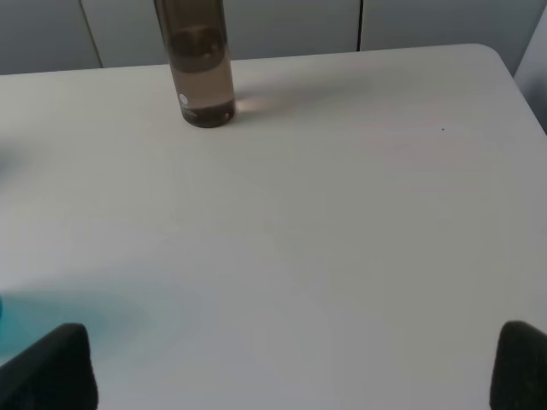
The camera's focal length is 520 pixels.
how far the teal glow at 51,308 from point 455,387
(A) 55 cm
(B) 26 cm
B
Does the bottle at 201,64 appear deeper in the image than the teal glow at 51,308?
(A) Yes
(B) No
A
Compare the depth of point 297,207 and point 417,14. Which is farther?
(A) point 297,207
(B) point 417,14
B
How far back from the lens is point 455,387?
(A) 30 cm
(B) 19 cm
A
For point 81,44 and point 353,122, how much farther from the camera is the first?
(A) 20 cm
(B) 44 cm
A
How far does the camera sit from point 47,319?
(A) 18 cm
(B) 35 cm
(C) 70 cm
B
Straight-line distance, point 353,122 to the bottle at 201,64?
(A) 8 cm
(B) 15 cm
B
depth of point 507,117
(A) 103 cm
(B) 48 cm
B
